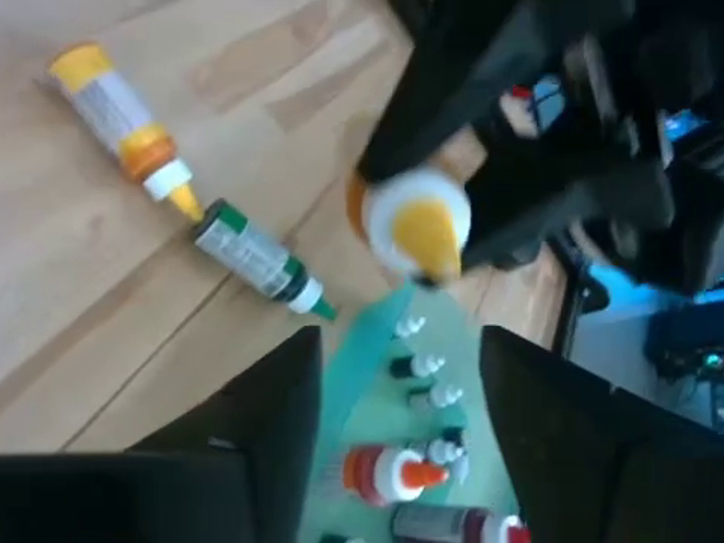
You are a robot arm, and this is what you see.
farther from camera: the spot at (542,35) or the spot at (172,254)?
the spot at (172,254)
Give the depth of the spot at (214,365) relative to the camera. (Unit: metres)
0.320 metres
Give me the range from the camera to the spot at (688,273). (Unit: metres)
0.171 metres
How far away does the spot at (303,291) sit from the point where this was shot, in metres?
0.349 metres
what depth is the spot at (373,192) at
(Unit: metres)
0.129 metres
